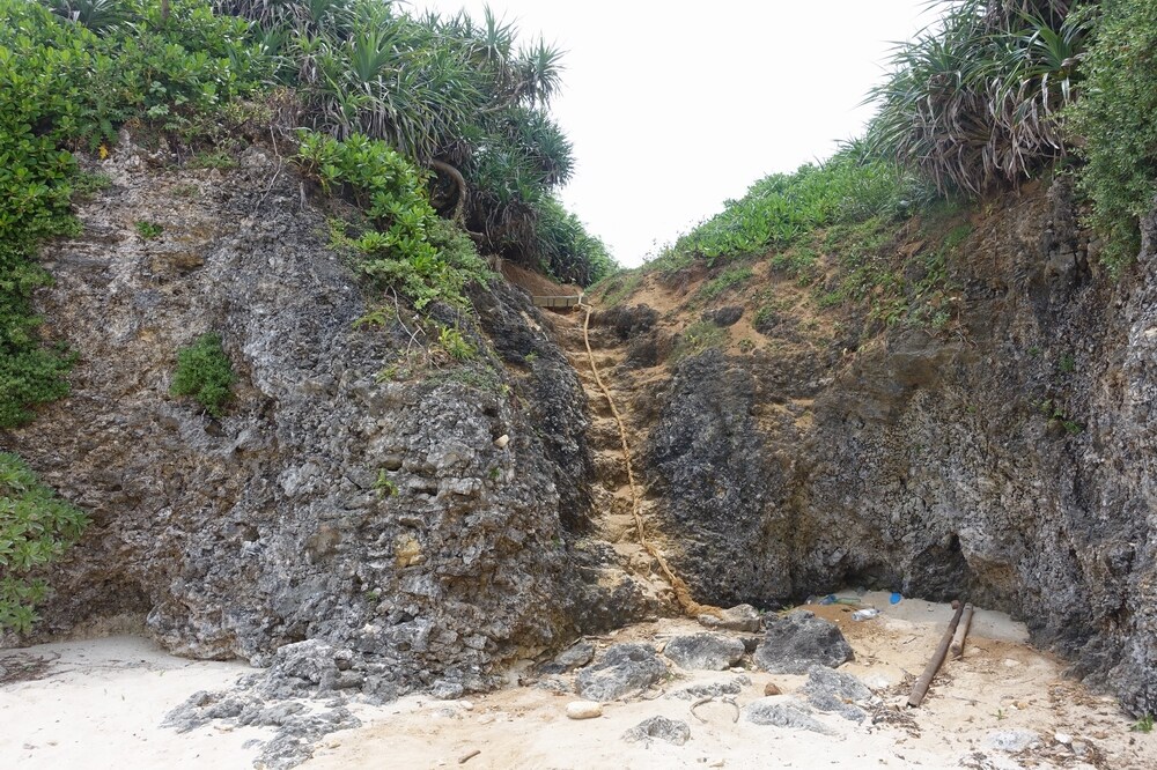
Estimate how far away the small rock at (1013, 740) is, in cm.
490.6
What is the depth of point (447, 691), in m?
5.930
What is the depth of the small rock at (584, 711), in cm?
553.5
